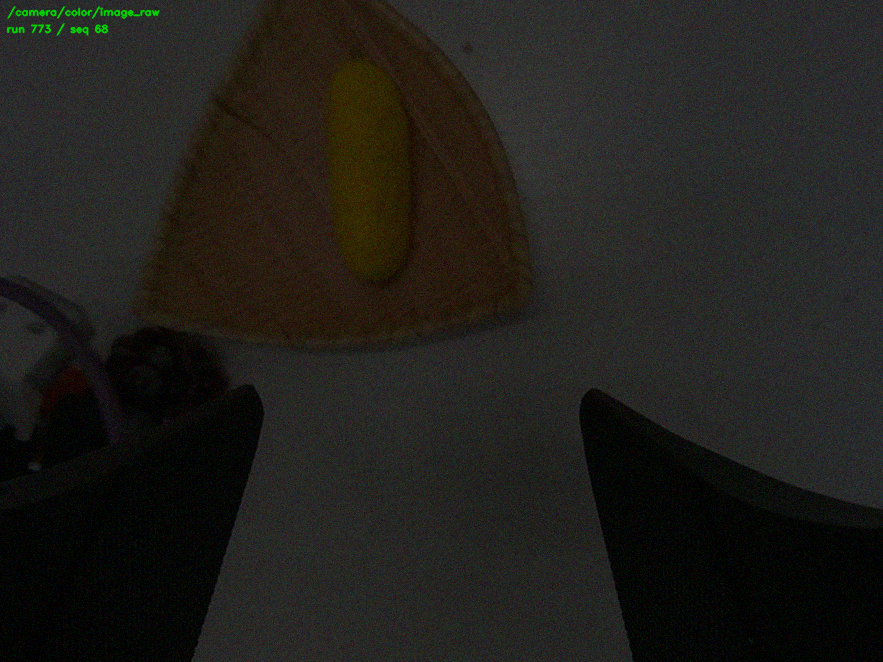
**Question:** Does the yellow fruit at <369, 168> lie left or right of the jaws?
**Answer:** left

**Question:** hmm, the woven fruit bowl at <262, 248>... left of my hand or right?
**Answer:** left

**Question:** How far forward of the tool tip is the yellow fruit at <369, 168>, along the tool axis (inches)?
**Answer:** 6.8 inches

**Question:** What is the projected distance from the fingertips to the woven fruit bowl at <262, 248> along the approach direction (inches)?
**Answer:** 6.9 inches

